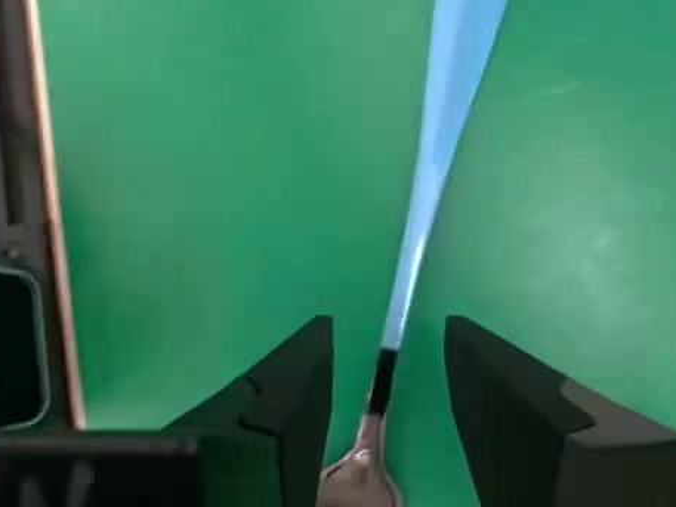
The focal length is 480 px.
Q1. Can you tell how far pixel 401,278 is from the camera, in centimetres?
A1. 12.8 centimeters

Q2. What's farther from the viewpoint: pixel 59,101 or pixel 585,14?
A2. Pixel 59,101

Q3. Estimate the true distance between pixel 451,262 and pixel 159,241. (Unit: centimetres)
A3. 8.5 centimeters

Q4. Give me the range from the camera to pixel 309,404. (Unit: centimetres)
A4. 7.5 centimeters

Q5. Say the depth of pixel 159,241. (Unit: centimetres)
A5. 14.3 centimeters

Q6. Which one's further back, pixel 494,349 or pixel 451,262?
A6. Pixel 451,262

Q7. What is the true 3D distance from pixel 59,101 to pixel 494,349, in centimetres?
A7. 15.3 centimeters

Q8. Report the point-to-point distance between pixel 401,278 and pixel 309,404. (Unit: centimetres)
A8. 5.9 centimeters

